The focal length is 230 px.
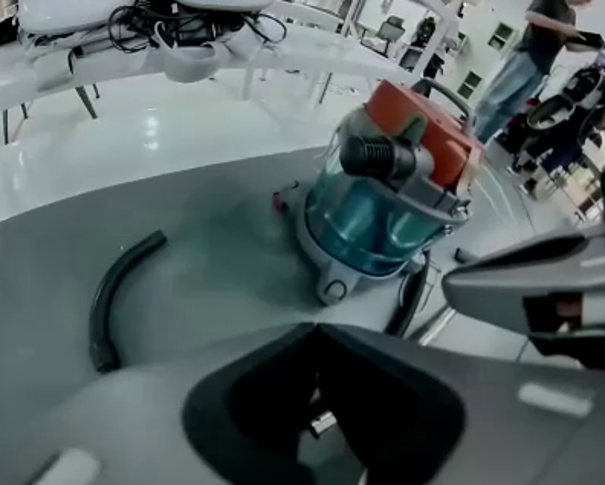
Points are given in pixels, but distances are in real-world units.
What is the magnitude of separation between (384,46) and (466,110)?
405.6 cm

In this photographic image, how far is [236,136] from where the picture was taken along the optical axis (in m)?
0.965

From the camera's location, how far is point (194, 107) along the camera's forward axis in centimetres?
101.7

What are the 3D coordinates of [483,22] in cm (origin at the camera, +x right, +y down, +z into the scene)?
(259.0, -301.5, 179.5)

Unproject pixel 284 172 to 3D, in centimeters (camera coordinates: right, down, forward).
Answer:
(-6.1, -23.8, 75.2)

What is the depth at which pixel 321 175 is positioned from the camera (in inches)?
18.95

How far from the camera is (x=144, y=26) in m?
0.318

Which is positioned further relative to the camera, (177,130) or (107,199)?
(177,130)

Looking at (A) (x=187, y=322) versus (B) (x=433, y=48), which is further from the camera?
(B) (x=433, y=48)

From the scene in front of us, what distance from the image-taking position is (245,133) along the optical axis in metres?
0.999

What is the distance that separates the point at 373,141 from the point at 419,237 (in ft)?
0.758

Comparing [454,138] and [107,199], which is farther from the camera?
[107,199]

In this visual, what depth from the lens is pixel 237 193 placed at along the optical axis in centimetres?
64.0

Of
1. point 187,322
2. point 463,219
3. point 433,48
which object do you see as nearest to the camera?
point 463,219

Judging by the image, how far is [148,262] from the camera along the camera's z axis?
1.512 feet

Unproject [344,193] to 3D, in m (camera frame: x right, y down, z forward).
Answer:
(0.076, -0.088, 0.404)

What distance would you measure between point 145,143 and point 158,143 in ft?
0.167

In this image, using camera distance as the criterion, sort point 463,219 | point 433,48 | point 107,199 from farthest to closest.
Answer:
point 433,48, point 107,199, point 463,219

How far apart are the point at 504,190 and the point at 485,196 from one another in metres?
0.504

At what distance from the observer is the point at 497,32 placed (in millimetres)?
1770

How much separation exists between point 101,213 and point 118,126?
0.629 m

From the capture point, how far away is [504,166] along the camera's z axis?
1.908m

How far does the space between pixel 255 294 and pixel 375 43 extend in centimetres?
430.8
